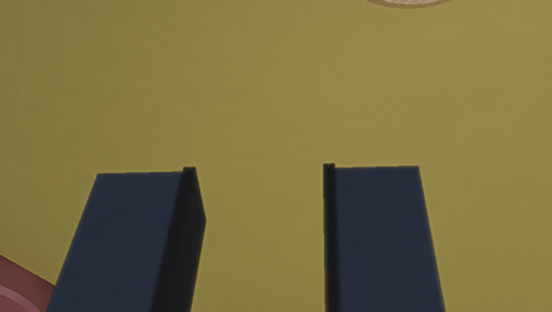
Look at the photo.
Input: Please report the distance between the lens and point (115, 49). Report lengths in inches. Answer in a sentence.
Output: The range from the camera to point (115, 49) is 11.8 inches.
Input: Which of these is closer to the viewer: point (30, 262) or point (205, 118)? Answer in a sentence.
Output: In this photo, of point (30, 262) and point (205, 118), the one closer to the camera is point (205, 118).
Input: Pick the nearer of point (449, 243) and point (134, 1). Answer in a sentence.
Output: Depth-wise, of point (449, 243) and point (134, 1), the nearer is point (134, 1).
